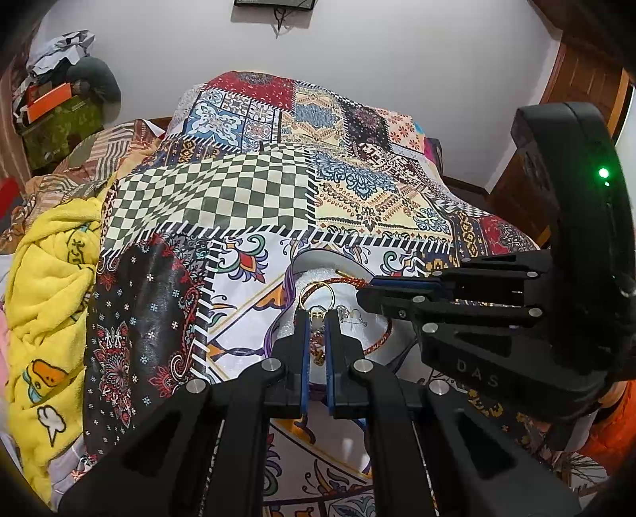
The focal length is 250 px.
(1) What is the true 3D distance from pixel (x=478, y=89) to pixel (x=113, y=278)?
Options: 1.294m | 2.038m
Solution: 2.038m
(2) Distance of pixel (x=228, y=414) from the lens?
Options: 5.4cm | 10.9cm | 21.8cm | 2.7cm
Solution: 5.4cm
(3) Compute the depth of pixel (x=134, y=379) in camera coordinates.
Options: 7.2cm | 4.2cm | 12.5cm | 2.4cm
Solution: 12.5cm
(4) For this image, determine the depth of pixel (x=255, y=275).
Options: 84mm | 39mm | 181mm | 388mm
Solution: 181mm
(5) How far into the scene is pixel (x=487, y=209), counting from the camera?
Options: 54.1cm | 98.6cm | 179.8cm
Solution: 179.8cm
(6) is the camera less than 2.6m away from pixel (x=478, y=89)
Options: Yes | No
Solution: Yes
